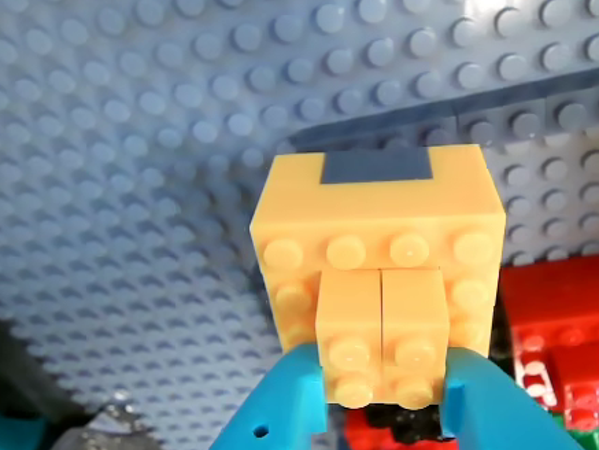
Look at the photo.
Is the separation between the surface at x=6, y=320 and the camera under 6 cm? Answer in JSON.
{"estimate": false}
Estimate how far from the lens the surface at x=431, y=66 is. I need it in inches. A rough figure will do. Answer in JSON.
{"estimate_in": 3}
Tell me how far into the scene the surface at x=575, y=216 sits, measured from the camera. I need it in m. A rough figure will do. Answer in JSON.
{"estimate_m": 0.10}
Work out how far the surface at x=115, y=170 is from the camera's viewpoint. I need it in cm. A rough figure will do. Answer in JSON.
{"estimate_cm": 11}
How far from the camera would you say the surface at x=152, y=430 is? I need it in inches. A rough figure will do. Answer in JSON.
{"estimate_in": 6}
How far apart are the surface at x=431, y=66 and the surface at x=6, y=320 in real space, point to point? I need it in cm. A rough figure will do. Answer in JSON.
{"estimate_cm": 13}
